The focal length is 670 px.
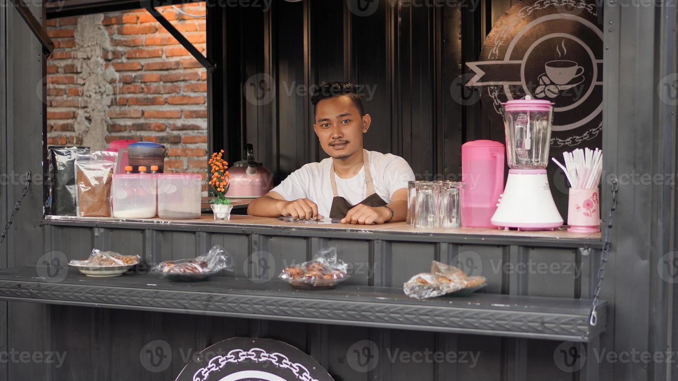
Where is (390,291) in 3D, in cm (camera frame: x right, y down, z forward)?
(17, 34, 223)

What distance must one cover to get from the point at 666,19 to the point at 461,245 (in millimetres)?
928

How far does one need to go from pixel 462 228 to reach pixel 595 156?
509 millimetres

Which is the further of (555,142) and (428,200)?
(555,142)

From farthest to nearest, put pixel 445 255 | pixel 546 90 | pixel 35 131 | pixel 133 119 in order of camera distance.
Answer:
pixel 133 119 > pixel 546 90 > pixel 35 131 > pixel 445 255

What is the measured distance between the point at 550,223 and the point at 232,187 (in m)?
2.28

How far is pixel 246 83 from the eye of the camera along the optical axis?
454cm

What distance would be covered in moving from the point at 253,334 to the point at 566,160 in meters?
1.29

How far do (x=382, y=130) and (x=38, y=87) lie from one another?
6.55ft

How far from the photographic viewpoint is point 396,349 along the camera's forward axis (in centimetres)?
233

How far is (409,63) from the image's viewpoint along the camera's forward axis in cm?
403

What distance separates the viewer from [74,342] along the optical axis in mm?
2834

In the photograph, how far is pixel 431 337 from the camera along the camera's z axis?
2.28 meters

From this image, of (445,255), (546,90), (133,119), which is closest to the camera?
(445,255)

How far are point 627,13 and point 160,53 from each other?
3919 millimetres

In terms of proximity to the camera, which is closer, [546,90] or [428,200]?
[428,200]

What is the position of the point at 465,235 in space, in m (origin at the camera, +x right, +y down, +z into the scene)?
(0.42, 0.15, 2.21)

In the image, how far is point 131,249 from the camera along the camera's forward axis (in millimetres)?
2711

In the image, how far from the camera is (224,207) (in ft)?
8.78

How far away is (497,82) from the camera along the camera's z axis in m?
3.83

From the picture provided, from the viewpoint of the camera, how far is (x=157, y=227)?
2.65 meters

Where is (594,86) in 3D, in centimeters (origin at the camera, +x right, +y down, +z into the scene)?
(141, -57, 370)
